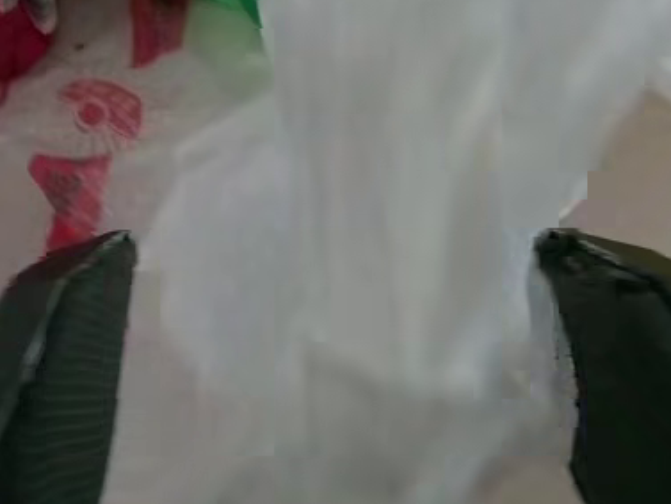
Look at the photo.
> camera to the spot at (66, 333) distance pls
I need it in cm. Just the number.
7
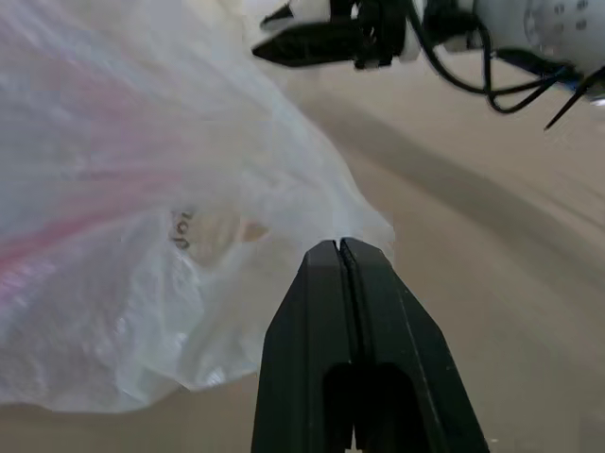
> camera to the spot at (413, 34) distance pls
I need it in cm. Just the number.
24
